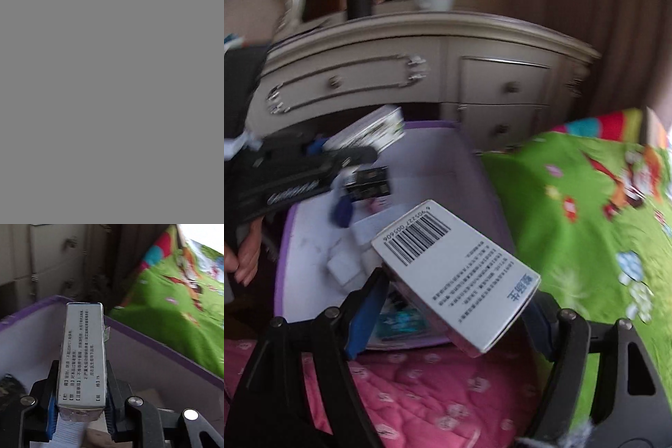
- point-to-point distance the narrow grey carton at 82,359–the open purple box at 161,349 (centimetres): 17
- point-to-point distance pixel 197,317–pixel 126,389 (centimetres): 27
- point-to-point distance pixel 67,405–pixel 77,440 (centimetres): 16
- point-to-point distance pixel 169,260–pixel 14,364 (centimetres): 39
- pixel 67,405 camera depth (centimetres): 8
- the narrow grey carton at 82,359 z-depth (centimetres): 10
